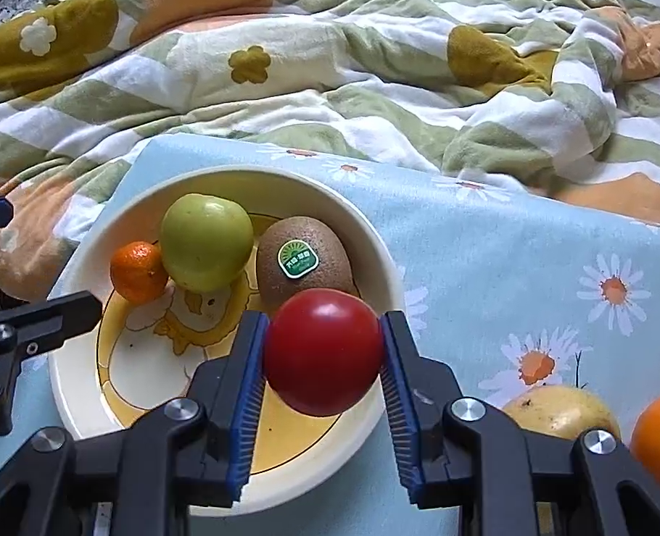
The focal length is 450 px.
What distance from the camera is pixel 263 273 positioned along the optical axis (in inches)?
9.01

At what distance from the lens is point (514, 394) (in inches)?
8.72

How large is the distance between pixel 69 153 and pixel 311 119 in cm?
39.7

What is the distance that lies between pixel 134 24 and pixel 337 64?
38.2 centimetres

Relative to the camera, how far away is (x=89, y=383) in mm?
229

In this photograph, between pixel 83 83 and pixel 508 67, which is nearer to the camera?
pixel 508 67

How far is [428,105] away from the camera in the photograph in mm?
581

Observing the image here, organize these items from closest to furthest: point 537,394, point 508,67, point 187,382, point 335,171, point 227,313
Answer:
1. point 537,394
2. point 187,382
3. point 227,313
4. point 335,171
5. point 508,67

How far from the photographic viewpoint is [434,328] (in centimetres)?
24.4

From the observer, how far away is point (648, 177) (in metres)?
0.460

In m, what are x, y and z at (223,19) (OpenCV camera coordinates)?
(-0.182, -0.417, 0.657)

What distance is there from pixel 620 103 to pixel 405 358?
709mm

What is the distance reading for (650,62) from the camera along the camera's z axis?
56.0 centimetres

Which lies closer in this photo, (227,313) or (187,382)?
(187,382)

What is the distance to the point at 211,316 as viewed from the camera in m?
0.253

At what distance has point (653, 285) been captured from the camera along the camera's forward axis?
237mm

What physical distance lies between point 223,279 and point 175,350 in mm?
53

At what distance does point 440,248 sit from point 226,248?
5.02 inches

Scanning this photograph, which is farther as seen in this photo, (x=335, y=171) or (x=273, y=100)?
(x=273, y=100)

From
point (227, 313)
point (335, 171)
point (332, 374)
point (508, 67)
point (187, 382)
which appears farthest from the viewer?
point (508, 67)

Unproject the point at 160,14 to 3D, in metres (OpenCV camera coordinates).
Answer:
(-0.298, -0.438, 0.647)

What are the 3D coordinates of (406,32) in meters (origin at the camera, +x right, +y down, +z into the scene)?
(0.117, -0.349, 0.592)

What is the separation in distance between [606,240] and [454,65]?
41.8 centimetres
